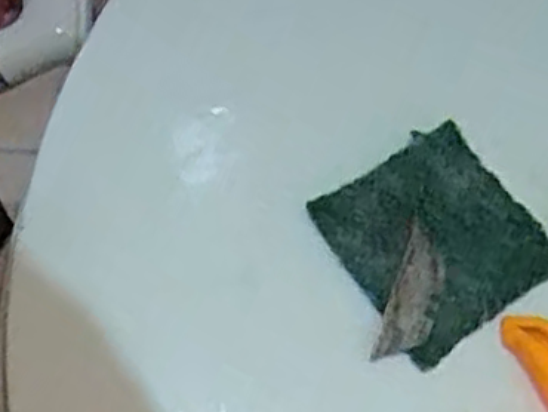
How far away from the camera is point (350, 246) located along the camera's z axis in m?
0.37

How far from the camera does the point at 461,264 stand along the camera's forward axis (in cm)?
36.8

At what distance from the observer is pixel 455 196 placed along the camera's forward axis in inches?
14.95

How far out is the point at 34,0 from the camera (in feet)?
1.52

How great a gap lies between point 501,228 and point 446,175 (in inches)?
1.23

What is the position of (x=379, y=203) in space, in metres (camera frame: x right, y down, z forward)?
(0.043, -0.001, 0.376)

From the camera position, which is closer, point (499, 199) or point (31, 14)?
point (499, 199)

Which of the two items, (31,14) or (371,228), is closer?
(371,228)

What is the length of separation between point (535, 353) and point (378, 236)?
0.08m

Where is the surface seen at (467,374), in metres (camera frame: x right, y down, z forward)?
(0.074, 0.065, 0.356)

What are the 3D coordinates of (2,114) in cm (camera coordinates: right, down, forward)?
(-27.6, -9.3, 93.2)

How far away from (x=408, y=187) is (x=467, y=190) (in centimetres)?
2.5

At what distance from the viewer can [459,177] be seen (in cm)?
38.5

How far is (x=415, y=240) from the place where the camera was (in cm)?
37.0

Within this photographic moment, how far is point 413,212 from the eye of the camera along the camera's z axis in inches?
14.74

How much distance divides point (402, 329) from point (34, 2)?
25.0cm

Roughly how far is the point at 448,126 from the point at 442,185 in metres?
0.03

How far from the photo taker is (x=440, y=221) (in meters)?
0.37

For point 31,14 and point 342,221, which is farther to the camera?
point 31,14

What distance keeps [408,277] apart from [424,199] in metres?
0.03

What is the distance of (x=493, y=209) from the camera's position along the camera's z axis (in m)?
0.38
